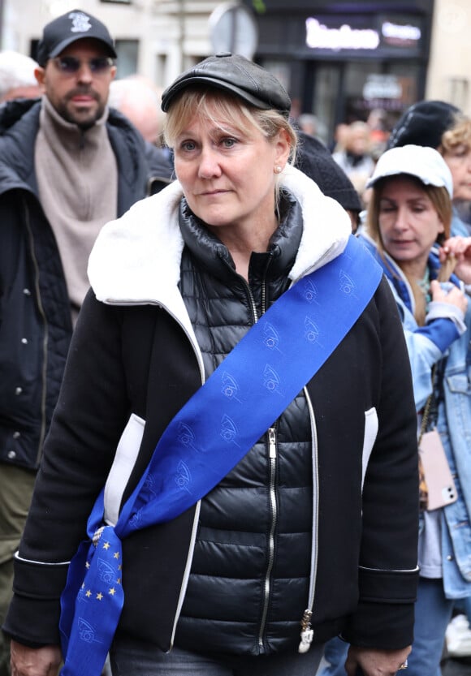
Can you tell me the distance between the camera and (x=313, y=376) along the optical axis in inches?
109

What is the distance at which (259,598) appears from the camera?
8.88 feet

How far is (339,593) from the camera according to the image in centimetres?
281

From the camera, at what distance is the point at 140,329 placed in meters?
2.78

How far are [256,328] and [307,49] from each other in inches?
943

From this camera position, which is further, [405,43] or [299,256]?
[405,43]

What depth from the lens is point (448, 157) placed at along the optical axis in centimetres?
479

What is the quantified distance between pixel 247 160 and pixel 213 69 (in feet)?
0.74

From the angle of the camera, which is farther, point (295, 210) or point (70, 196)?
point (70, 196)

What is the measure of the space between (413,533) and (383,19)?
22719mm

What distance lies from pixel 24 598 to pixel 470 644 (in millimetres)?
3176

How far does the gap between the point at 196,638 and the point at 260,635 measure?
147 millimetres

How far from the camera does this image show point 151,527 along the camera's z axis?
108 inches

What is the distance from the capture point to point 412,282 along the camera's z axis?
4.06m

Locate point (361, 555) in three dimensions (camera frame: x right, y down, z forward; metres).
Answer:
(0.32, 0.55, 2.96)

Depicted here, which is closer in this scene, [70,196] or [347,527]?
[347,527]

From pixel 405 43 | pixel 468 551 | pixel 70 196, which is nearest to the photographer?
pixel 468 551

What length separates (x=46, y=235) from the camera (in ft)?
14.5

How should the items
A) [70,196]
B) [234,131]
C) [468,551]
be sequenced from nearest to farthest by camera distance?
[234,131], [468,551], [70,196]

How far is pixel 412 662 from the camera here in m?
3.96

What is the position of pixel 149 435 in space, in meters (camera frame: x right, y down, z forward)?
(-0.20, 0.23, 2.75)

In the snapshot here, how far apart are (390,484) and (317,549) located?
1.06 feet

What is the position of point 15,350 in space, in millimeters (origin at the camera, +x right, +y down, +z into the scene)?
(-813, 45, 4328)
